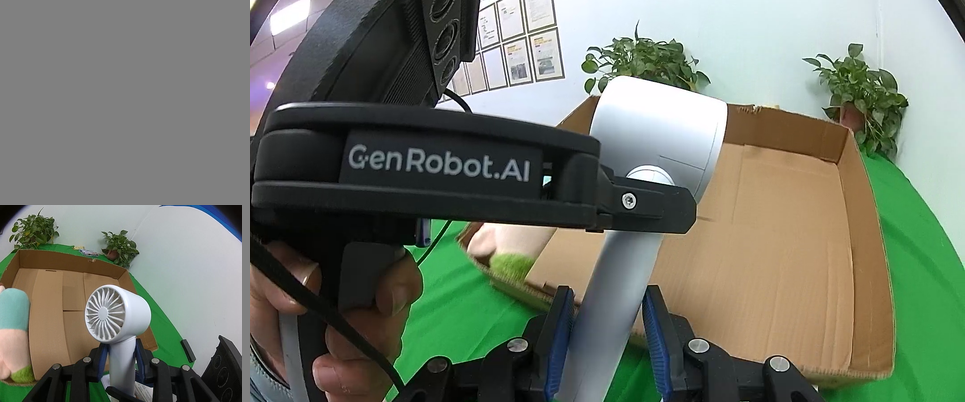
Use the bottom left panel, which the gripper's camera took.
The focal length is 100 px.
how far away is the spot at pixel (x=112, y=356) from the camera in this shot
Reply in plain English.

3.8 inches.

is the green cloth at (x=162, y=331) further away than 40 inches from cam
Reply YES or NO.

NO

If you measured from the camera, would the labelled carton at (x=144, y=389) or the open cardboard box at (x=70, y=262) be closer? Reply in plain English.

It's the labelled carton.

